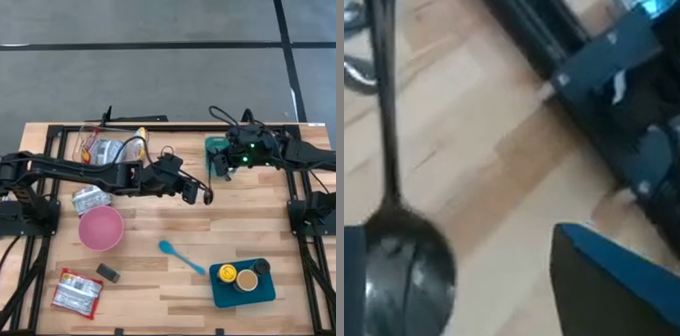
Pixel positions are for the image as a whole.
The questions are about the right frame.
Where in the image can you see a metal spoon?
[409, 285]

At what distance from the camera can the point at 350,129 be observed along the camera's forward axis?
1.165ft

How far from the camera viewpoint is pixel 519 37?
501 millimetres

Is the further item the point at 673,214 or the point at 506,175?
the point at 673,214

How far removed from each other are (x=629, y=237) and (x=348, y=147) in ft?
0.819

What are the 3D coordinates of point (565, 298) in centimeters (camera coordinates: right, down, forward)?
(0.8, 2.2, 10.3)

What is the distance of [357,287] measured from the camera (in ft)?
0.290

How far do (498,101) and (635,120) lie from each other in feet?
0.364

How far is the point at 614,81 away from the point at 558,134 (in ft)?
0.208

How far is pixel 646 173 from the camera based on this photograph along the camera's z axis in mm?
502

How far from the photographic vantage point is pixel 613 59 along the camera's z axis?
0.527 metres

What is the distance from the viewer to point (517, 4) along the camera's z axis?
504mm

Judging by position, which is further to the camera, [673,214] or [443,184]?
[673,214]

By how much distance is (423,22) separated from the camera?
0.438 metres

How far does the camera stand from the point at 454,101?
0.426 meters

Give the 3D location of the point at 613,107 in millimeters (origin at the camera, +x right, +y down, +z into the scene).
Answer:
(78, -49, 493)

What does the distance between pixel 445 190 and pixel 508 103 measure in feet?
0.360
